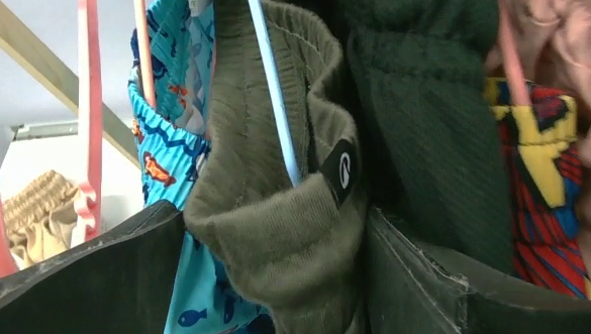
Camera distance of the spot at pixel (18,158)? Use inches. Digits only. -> 31.3
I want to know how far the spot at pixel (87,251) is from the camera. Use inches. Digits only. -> 3.4
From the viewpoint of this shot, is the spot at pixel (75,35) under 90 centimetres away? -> Yes
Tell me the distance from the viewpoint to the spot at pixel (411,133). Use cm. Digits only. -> 10.6
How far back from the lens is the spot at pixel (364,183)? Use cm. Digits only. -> 12.3
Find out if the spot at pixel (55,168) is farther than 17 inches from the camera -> Yes
